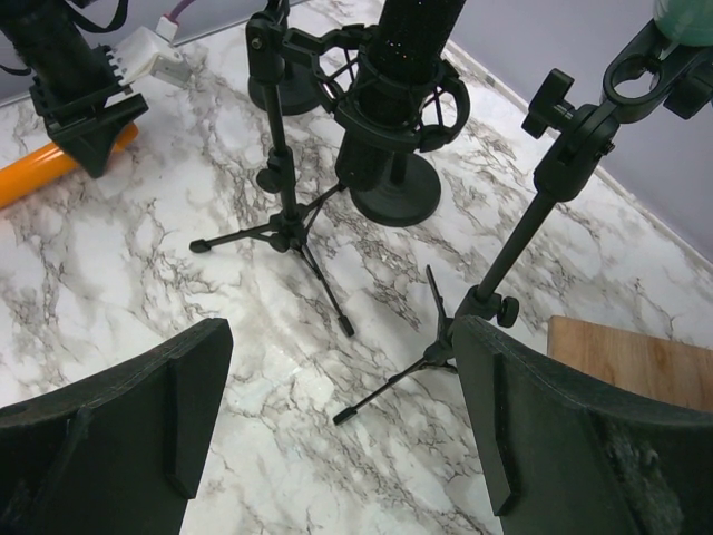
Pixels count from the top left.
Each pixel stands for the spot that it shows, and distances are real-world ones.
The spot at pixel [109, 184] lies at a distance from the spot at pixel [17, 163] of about 9.6 cm.
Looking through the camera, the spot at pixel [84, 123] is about 44.8 cm away.
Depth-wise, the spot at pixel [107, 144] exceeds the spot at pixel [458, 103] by 21.4 cm.
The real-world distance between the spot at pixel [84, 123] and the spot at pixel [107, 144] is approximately 4.2 cm.
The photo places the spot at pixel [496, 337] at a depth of 11.7 cm.
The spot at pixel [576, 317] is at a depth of 46.5 cm.
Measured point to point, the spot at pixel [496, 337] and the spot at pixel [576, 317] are 40.1 cm apart.
